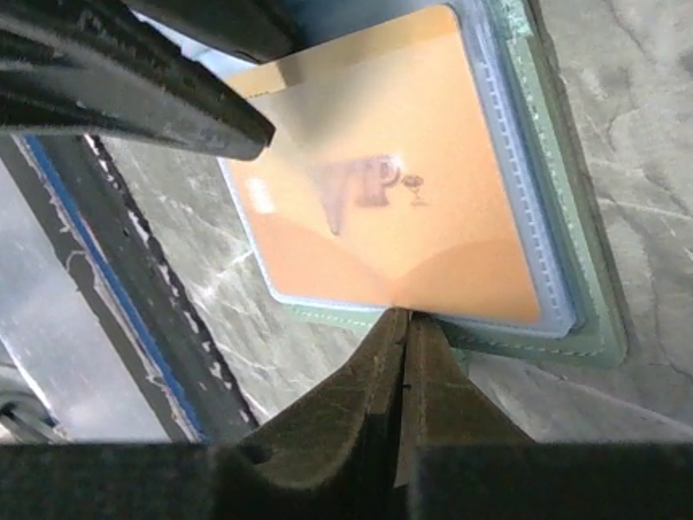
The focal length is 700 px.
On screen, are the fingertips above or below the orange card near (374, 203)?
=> below
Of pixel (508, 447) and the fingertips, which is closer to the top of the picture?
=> the fingertips
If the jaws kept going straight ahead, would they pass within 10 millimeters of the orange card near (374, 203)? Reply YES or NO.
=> NO
